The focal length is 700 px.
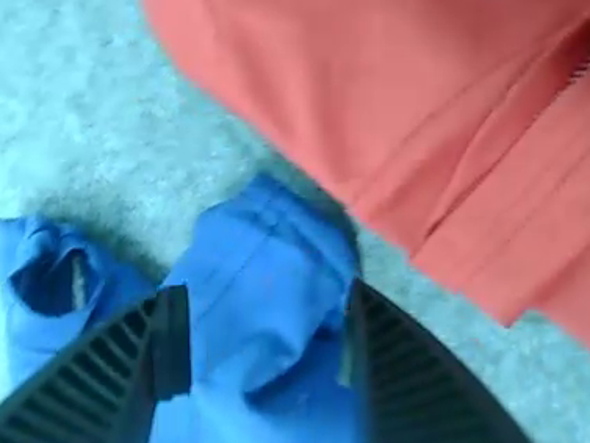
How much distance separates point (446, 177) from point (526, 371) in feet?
0.219

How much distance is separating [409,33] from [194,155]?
0.343 feet

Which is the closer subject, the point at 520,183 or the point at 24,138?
the point at 520,183

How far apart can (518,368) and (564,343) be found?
0.054 feet

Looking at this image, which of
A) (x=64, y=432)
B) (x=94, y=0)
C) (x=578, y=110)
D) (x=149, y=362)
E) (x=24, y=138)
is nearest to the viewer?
(x=64, y=432)

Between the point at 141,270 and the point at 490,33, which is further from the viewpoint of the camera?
the point at 141,270

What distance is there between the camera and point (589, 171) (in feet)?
0.695

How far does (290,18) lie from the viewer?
22.6cm

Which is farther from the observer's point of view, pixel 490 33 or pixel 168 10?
pixel 168 10

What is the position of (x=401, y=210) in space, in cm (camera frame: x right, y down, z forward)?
(3.3, -0.4, 22.3)

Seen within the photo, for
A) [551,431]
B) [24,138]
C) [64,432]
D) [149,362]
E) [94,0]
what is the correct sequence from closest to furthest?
[64,432]
[149,362]
[551,431]
[94,0]
[24,138]

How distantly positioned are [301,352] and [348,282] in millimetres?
30

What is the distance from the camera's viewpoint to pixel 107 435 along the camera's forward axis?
9.2 cm

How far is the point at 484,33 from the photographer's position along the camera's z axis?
0.699ft

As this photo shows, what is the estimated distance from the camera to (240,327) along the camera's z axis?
23.4cm

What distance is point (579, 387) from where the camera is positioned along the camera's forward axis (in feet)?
0.739

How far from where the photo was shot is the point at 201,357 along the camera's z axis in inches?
9.18

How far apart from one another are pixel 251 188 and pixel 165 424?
9.4 centimetres

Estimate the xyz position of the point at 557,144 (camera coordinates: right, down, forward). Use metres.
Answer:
(0.075, -0.022, 0.211)

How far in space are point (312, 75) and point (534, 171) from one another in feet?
0.238

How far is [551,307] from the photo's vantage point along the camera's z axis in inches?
8.70

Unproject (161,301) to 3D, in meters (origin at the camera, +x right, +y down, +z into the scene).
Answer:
(-0.024, 0.014, 0.126)

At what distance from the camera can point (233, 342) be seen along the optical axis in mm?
232
